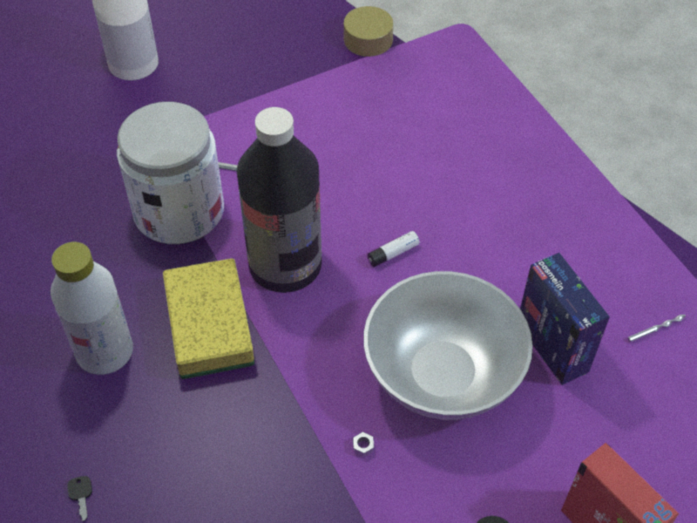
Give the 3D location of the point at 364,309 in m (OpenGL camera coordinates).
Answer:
(0.015, -0.043, -0.947)

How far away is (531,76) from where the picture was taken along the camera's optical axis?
82.62 inches

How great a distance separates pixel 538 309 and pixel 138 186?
36.6cm

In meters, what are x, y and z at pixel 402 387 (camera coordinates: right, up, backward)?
(0.046, -0.107, -0.889)

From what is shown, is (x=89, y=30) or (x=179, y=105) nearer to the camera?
(x=179, y=105)

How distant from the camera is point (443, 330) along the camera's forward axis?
92.7cm

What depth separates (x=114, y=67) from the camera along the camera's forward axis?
1113 millimetres

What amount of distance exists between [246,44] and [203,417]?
46.2 cm

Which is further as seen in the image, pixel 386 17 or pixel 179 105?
pixel 386 17

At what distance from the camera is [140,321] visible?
0.940 m

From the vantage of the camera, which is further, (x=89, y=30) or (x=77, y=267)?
(x=89, y=30)

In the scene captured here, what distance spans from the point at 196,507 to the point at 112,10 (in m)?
0.511

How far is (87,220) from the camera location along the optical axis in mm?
1007

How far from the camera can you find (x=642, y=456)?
2.827ft

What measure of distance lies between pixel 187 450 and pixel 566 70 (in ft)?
4.839

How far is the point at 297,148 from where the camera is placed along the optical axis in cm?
84.6

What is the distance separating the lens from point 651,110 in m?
2.043

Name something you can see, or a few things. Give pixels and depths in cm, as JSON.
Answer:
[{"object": "sponge", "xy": [207, 318], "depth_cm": 90.8}]
